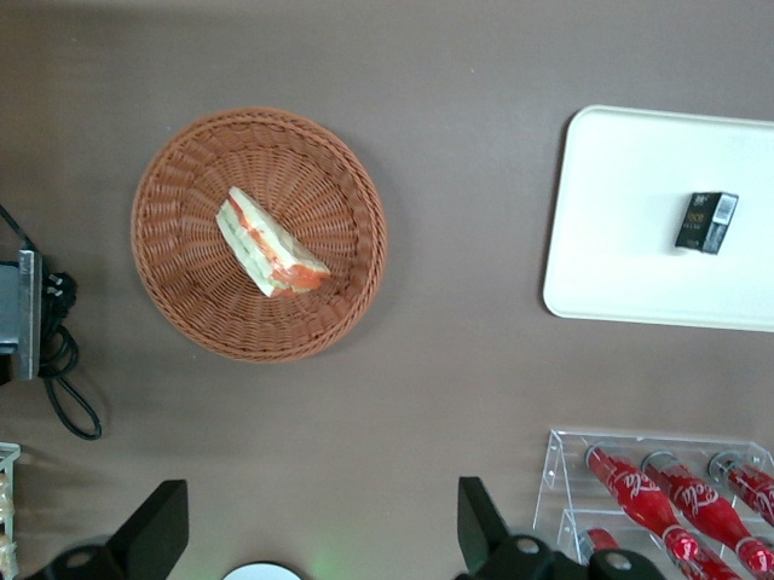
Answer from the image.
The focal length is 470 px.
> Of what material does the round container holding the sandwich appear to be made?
Woven wicker or rattan
> Would you mind estimating how wide the basket at (171, 291) is (inches)?
Roughly 11.4 inches.
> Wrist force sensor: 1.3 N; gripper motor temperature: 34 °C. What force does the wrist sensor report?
The wrist sensor reports a force of 1.3 N.
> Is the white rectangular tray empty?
No, a small dark box is resting on the tray.
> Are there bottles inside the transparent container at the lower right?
Yes, there are.
